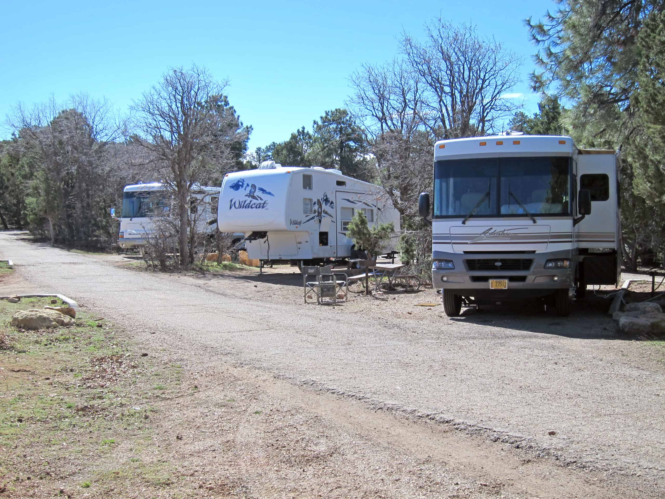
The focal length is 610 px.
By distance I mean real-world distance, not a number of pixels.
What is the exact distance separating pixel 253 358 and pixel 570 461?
4.14m

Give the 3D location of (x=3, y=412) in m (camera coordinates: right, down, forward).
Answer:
(-2.72, 1.35, 5.05)

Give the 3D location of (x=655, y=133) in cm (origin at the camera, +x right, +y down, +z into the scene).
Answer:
(458, -164, 869)

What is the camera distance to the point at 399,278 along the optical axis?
49.4ft

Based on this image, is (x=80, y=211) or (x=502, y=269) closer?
(x=502, y=269)

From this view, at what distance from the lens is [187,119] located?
850 inches

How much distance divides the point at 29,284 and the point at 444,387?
12361mm

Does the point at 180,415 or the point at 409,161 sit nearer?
the point at 180,415

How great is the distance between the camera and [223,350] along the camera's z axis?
7.84 meters

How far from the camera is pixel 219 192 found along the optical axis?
25344 mm

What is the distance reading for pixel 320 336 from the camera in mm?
8914

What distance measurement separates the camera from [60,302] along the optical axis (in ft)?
38.2

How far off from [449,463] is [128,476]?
6.91ft

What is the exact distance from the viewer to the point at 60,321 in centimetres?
905

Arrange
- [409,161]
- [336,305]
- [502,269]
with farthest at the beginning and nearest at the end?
[409,161] > [336,305] > [502,269]

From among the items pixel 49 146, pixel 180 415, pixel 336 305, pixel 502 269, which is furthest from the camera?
pixel 49 146

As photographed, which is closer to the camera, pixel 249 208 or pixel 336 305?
pixel 336 305

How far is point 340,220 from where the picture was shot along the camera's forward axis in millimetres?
20797

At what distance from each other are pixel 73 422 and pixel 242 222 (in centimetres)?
1412

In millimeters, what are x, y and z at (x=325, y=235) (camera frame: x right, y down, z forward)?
(-242, -471, 19969)

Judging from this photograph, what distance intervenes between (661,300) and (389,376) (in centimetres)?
767

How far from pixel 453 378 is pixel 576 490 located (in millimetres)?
2663

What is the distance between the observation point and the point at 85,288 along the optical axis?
46.6 ft
